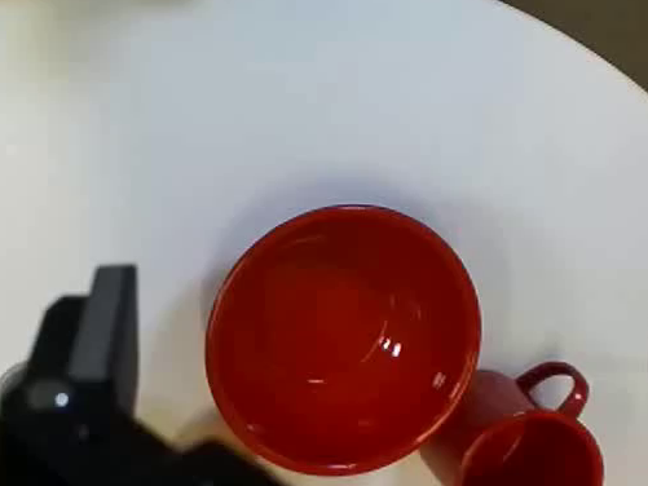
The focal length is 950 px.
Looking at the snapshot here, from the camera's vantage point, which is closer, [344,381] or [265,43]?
[265,43]

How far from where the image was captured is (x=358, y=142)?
58.1 cm

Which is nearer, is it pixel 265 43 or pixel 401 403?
pixel 265 43

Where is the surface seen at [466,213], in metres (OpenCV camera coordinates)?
(0.088, -0.019, 0.608)

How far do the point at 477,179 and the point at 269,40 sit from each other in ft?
0.518

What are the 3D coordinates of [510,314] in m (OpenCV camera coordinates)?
(0.118, 0.046, 0.633)

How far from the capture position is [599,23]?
61.52 inches

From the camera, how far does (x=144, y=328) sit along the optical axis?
1.876 ft

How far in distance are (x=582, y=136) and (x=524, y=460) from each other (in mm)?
207

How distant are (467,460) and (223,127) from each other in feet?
0.786

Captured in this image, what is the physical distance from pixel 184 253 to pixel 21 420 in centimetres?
46.0

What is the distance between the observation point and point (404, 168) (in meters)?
0.591

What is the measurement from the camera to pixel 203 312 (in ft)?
1.904

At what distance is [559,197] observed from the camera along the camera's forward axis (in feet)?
2.039

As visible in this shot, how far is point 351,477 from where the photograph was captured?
2.070 ft

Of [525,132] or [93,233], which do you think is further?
[525,132]

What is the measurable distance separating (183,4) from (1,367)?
242mm

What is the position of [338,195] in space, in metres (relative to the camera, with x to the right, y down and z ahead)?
(0.008, -0.029, 0.585)

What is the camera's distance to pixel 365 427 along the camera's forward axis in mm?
595

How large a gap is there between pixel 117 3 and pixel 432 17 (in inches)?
7.45

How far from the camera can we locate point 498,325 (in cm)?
63.2
